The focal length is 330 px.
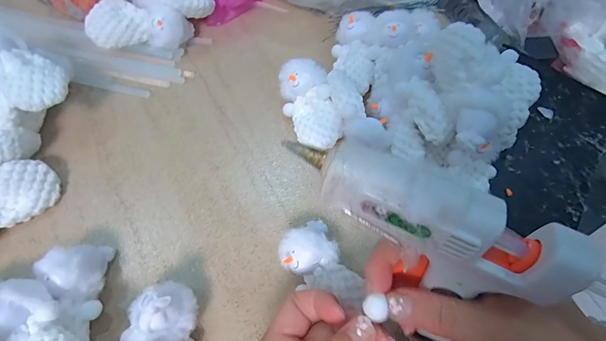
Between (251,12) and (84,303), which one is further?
(251,12)

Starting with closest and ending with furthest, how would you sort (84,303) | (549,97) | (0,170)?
(84,303) < (0,170) < (549,97)

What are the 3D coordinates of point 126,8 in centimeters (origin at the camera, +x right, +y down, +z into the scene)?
(-16.4, -15.0, 30.3)

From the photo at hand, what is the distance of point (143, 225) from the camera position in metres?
0.27

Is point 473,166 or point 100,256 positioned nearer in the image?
point 100,256

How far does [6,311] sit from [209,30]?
288 mm

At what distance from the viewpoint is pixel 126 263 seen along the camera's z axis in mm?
253

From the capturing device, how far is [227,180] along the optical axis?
28.5 cm

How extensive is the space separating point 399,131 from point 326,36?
150mm

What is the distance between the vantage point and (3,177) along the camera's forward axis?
0.24 m

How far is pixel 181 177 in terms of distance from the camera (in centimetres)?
28.4

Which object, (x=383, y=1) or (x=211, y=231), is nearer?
(x=211, y=231)

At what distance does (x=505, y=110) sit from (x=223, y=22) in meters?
0.29

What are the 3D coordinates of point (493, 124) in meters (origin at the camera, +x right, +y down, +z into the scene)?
(0.137, -0.033, 0.235)

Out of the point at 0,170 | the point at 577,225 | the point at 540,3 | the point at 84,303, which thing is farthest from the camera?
the point at 540,3

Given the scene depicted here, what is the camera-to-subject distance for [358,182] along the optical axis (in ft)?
0.45

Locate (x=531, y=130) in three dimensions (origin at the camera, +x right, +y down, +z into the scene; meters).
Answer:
(0.222, -0.039, 0.317)

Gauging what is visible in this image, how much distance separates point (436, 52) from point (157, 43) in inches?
10.01

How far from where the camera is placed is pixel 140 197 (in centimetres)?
27.6

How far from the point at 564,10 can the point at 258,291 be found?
0.76 metres

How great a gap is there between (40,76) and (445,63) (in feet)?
1.01

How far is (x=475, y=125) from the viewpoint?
0.774 feet

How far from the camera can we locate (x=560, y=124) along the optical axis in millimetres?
324
